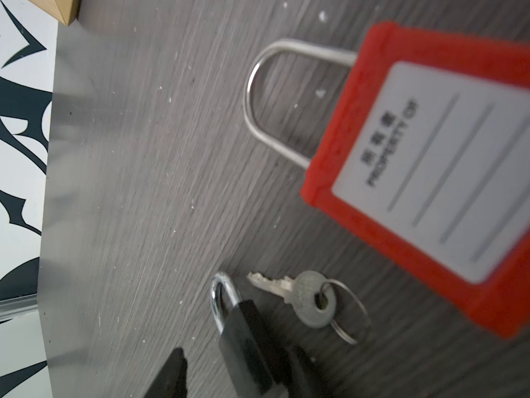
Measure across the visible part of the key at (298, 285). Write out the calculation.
True size ≈ 1.4 cm
Opposite edges: (286, 303), (310, 270)
Size in the image = √((310 - 286)² + (303 - 270)²) = 41 px
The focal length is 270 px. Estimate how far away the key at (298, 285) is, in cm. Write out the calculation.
Depth = focal length · true size / size in the image = 270 · 1.4 / 41 = 9.2 cm
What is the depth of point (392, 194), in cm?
5.3
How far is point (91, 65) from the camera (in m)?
0.26
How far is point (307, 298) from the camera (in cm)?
9.0
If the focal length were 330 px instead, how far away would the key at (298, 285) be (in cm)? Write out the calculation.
Depth = focal length · true size / size in the image = 330 · 1.4 / 41 = 11.3 cm
